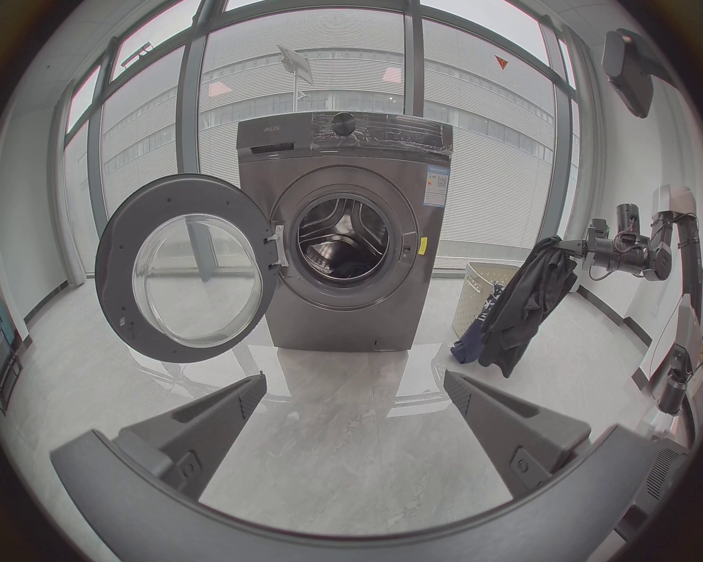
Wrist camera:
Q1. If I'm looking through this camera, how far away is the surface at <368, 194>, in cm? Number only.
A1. 48.9

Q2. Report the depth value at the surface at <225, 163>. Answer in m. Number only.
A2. 1.034

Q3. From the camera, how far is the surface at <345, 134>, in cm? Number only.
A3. 39.5

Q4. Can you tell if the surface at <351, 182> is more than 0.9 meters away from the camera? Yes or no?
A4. no

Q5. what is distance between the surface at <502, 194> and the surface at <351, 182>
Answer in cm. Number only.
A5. 147.0

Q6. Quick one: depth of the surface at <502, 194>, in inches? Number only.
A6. 46.9

